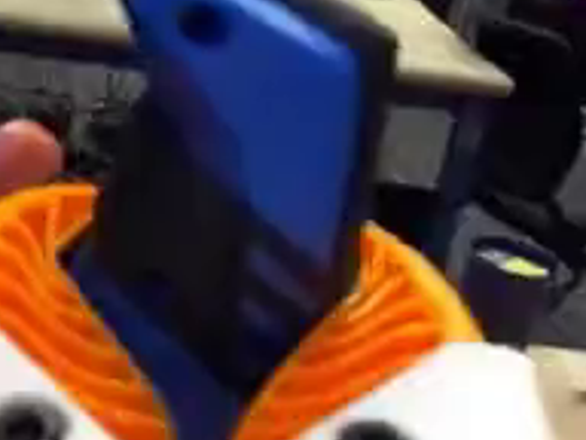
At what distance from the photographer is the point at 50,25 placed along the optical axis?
2.20 metres

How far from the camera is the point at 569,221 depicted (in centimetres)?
241.8

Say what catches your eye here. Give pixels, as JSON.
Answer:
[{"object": "screwdriver", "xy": [242, 166]}]

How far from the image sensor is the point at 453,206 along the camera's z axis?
7.233 feet

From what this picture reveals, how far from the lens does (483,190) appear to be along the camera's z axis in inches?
95.46

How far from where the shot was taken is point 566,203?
2.50 metres

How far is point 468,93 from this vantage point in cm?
214.4
